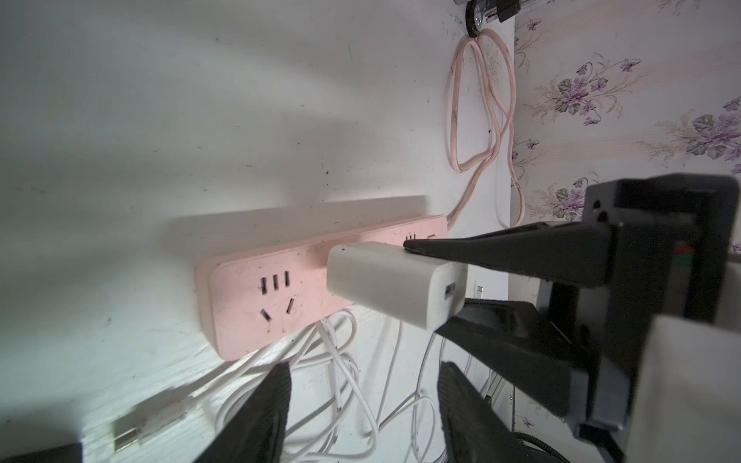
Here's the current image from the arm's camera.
Operator: How far does the pink power strip sit from the gripper fingertips in cm? A rough figure will do. Say it as you would aloud.
Robot: seven centimetres
Operator: Report the distance the white vivo charger lies ahead of the fingertips along the gripper's heading. Measure in cm. A rough figure will do. Say it as you would aloud.
Robot: two centimetres
Operator: Check whether the white vivo charger lies right of the TCP.
Robot: yep
Operator: Which way in the onboard image, up or down, gets the tool pointing at the white vivo charger?
Robot: up
